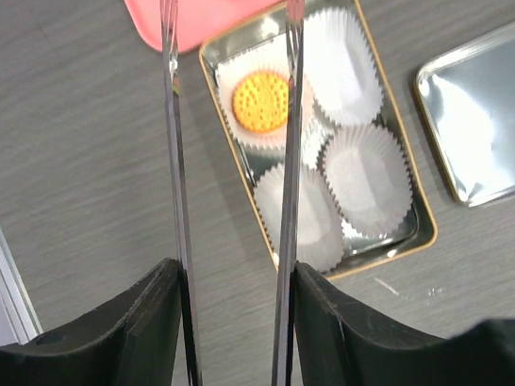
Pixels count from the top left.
Q: Which side of the frame should the arm head for if it wants to avoid the tray seen at x=481, y=92: left or right?
A: Left.
Q: Which direction of camera yaw, left or right, would bring the tray seen at x=481, y=92 closer to the middle of the image?
A: Right.
